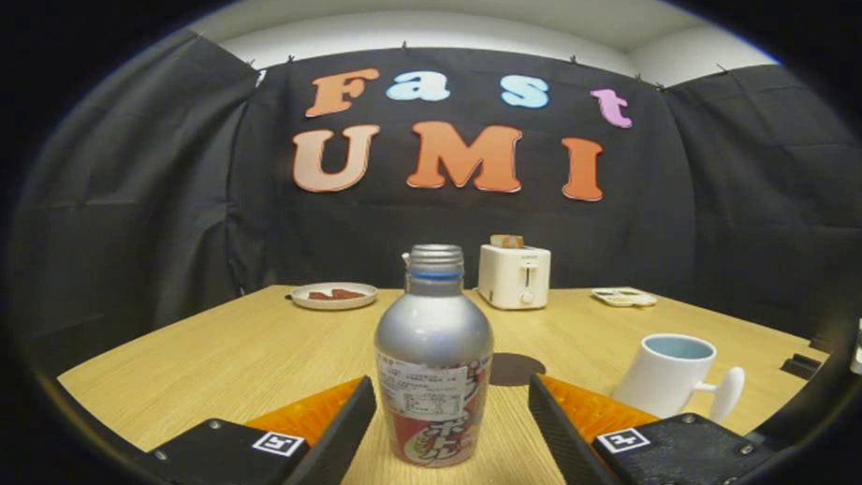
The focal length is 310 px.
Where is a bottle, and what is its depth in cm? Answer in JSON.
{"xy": [433, 359], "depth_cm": 14.8}
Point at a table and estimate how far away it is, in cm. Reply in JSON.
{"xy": [228, 361], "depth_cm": 30.2}
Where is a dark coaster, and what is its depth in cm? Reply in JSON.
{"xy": [517, 368], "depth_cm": 34.2}
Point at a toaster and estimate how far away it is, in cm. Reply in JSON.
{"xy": [514, 275], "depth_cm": 60.3}
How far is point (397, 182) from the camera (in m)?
0.803
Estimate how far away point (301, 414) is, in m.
0.105
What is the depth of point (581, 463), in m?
0.073
